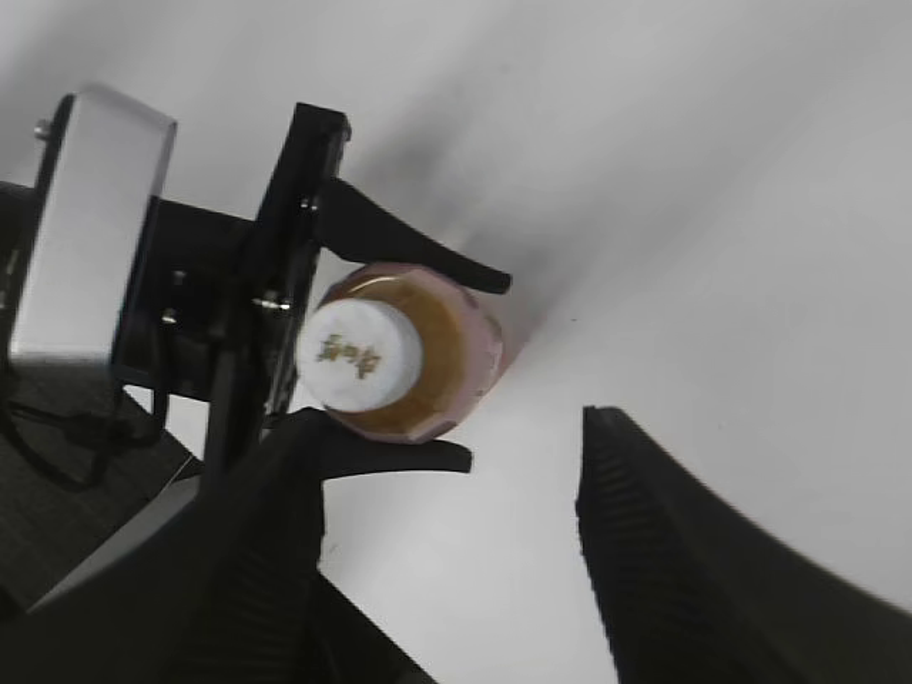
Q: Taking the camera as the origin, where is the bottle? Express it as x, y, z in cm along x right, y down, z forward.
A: (-1.5, 0.9, 17.5)
